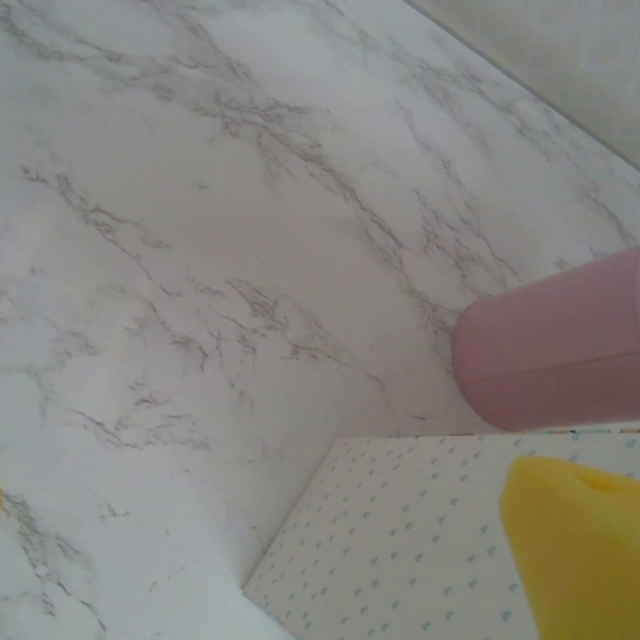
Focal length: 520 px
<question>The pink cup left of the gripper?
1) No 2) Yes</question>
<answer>1)</answer>
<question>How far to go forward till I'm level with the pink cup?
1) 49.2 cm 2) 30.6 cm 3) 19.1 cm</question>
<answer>3)</answer>
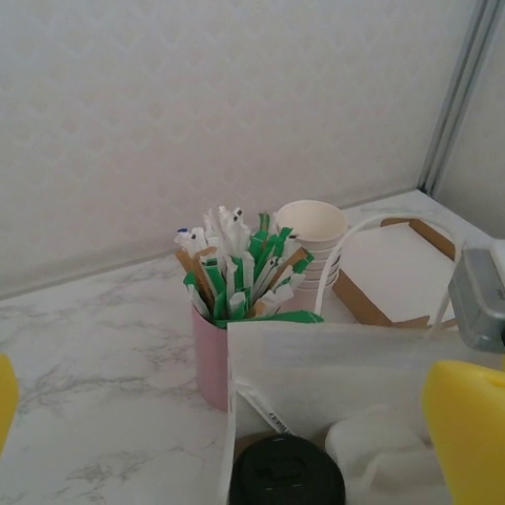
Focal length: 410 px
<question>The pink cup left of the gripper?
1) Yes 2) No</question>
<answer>1)</answer>
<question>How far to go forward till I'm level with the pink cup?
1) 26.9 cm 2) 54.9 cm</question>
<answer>1)</answer>
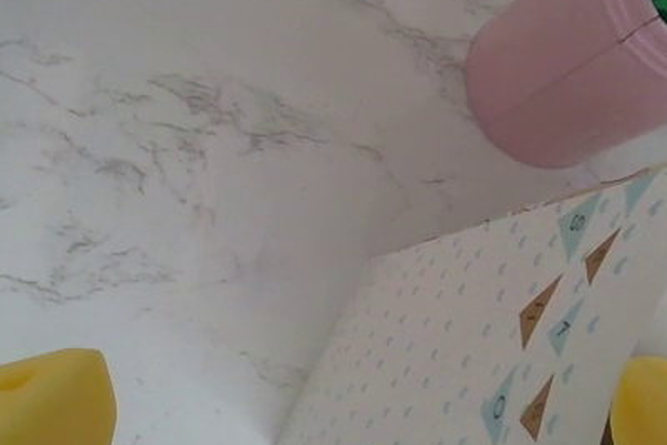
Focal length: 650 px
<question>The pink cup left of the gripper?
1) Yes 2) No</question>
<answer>2)</answer>
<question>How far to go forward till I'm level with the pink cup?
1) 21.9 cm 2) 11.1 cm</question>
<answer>1)</answer>
